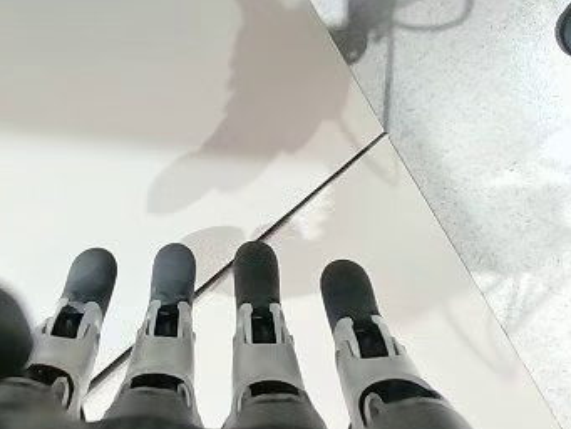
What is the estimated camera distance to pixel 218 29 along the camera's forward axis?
1.005 ft

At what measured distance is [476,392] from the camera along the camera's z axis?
1.229 ft

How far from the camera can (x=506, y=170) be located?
20.97 inches

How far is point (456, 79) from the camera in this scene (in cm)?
52.8

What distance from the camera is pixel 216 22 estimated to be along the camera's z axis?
1.009 ft

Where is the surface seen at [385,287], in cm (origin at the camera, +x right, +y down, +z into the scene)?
(6.3, 4.7, 33.5)

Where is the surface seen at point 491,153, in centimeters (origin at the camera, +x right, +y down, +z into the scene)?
(19.2, -5.6, 53.4)

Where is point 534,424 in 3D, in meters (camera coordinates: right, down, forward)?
(0.206, 0.178, 0.447)

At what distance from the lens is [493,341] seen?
0.46 metres

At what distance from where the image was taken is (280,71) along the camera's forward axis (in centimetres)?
35.1

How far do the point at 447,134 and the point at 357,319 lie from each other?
0.47m

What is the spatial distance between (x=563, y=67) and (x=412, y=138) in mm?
131

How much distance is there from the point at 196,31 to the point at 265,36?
81 millimetres

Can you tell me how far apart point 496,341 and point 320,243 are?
25.3 cm

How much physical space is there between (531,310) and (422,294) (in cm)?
23.4

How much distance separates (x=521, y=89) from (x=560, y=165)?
7.8 centimetres

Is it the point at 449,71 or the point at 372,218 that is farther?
the point at 449,71

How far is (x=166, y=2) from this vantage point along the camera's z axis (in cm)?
27.1

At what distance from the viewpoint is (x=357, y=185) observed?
0.37 metres
